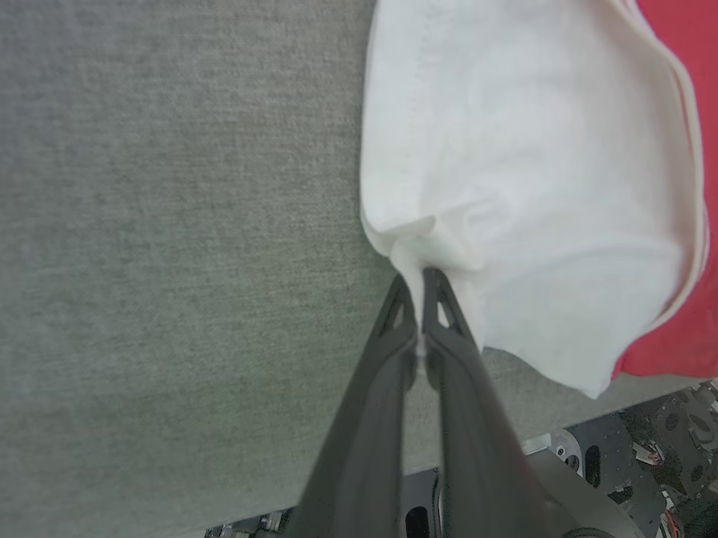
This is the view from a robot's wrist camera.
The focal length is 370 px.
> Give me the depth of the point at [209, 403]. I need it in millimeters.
roughly 116 mm
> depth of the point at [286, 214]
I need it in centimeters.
roughly 10.4 cm
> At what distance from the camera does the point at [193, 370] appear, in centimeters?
roughly 11.2 cm
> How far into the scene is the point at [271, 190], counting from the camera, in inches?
roughly 4.0 in
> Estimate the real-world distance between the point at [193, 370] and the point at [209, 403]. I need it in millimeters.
roughly 12 mm
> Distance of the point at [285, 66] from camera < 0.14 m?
yes
